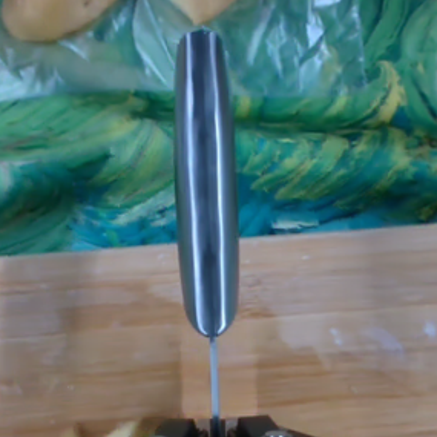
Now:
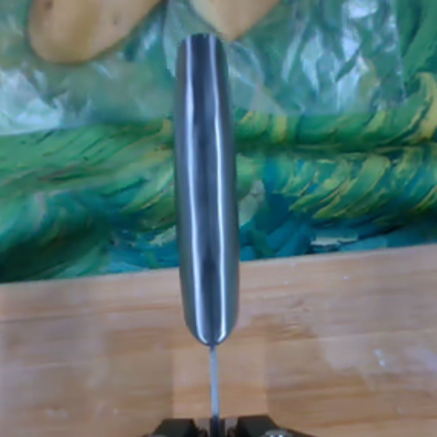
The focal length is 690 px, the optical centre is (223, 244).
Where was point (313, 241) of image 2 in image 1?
[274, 224]
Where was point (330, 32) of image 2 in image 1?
[294, 20]
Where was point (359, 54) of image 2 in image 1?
[322, 41]
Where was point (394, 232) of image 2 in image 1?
[355, 216]
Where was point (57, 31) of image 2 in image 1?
[29, 10]
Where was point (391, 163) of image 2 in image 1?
[350, 144]
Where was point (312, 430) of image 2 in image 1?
[267, 407]
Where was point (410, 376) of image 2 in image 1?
[366, 355]
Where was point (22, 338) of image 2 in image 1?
out of view
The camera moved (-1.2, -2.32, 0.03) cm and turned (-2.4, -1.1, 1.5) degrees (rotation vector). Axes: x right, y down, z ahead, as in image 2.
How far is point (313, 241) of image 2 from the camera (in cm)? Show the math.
In image 1: (274, 224)
Lens distortion: small
Without the rotation = (274, 224) rotated by (2.4, 1.1, -1.5) degrees = (287, 193)
Disparity in y = 193 − 241 = -48 px
Pixels from centre = 193 − 244 = -51 px
Depth = (focal length × move down − pixels from centre × move ahead) ÷ disparity = (690 × (-2.32) − (-51) × 0.03) ÷ (-48) = (-1600.8 − (-1.53)) ÷ (-48) = -1599.27 ÷ (-48) = 33.3 cm
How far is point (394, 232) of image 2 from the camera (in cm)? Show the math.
In image 1: (355, 216)
Lens distortion: small
Without the rotation = (355, 216) rotated by (2.4, 1.1, -1.5) degrees = (368, 183)
Disparity in y = 183 − 232 = -49 px
Pixels from centre = 183 − 244 = -61 px
Depth = (focal length × move down − pixels from centre × move ahead) ÷ disparity = (690 × (-2.32) − (-61) × 0.03) ÷ (-49) = (-1600.8 − (-1.83)) ÷ (-49) = -1598.97 ÷ (-49) = 32.6 cm
